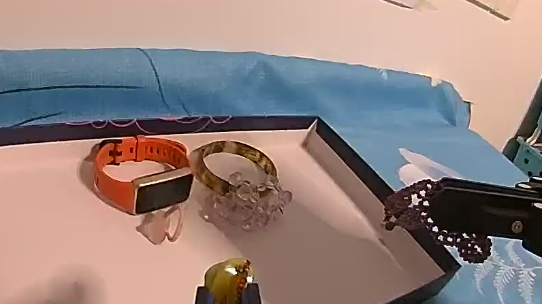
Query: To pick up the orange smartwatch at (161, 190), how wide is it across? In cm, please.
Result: ~6.1 centimetres
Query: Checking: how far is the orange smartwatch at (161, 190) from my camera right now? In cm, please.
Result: ~25.4 centimetres
